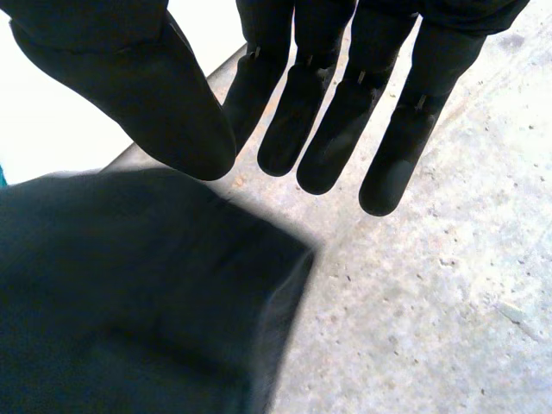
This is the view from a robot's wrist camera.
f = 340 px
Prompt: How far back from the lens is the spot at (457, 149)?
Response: 0.685 m

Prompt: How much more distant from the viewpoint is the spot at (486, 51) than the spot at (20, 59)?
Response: 0.099 m

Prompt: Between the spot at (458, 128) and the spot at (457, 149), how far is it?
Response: 0.052 m

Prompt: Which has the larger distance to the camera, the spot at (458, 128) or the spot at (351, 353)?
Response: the spot at (458, 128)

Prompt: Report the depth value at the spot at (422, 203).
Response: 0.664 m

